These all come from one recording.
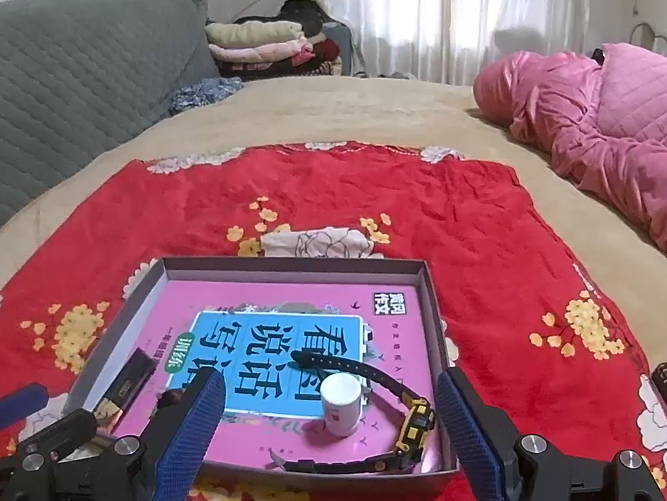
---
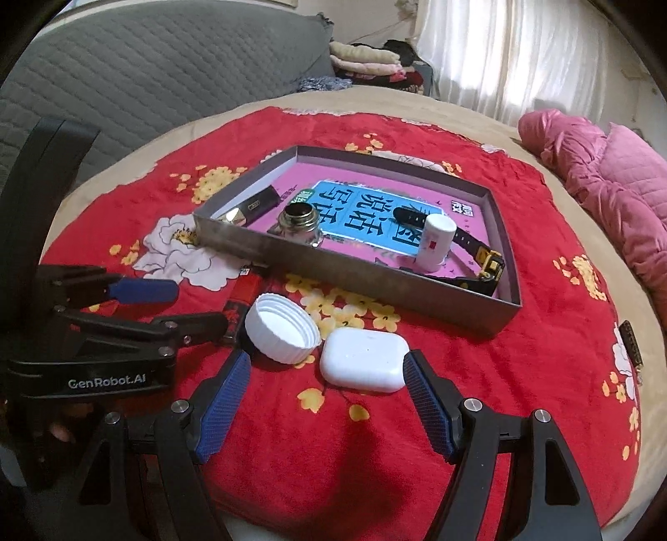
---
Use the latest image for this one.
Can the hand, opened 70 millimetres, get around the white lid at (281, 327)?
Yes
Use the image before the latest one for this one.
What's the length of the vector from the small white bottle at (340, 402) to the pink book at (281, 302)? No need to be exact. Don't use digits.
One hundred sixty-five millimetres
